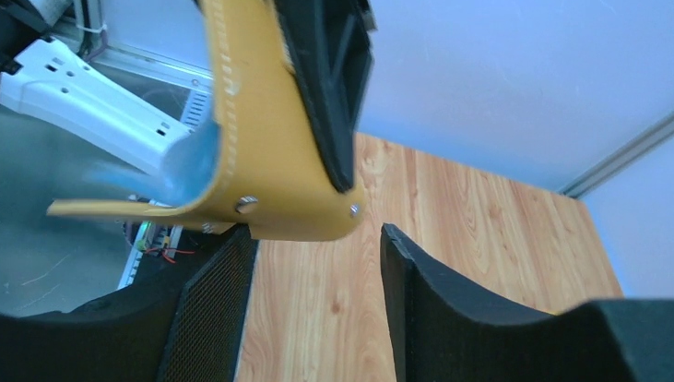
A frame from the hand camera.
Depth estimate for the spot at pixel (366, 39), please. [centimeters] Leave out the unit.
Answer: 18.8
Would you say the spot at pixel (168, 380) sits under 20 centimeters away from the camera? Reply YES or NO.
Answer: YES
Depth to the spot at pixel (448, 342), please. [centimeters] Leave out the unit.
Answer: 6.3
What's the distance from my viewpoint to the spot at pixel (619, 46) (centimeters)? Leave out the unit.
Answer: 63.2
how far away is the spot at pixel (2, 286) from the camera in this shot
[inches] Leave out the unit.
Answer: 15.9
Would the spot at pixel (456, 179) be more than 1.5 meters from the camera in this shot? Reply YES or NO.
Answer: NO
